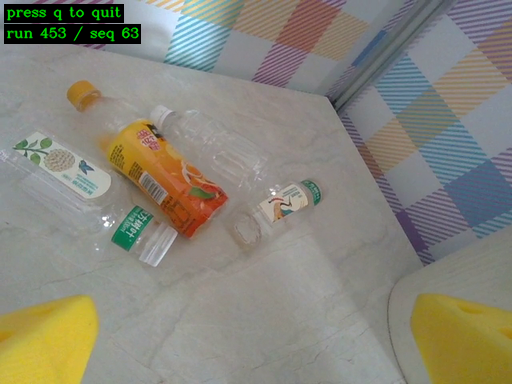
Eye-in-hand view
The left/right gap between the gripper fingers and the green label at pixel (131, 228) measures 4.2 inches to the left.
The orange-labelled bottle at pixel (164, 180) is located 9.4 inches from the end effector's fingertips.
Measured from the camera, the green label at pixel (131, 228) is 10.8 inches away.
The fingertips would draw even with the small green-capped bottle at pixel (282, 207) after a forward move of 9.9 inches.
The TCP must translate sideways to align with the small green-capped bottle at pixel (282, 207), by 1.4 inches to the right.
